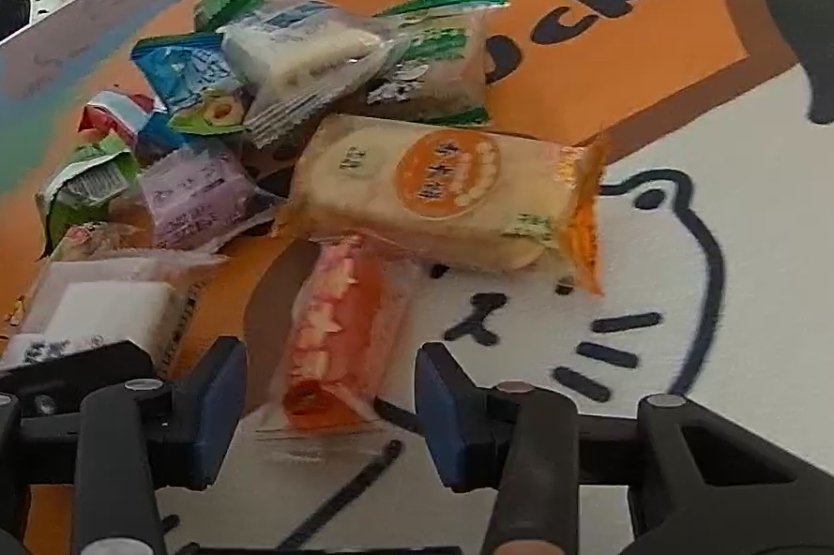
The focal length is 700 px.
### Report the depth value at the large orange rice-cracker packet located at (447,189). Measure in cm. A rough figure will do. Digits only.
18

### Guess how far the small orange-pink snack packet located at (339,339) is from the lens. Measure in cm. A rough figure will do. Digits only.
16

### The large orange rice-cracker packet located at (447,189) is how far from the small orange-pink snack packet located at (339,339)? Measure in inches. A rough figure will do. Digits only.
2

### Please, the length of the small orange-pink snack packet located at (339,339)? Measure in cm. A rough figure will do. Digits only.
5

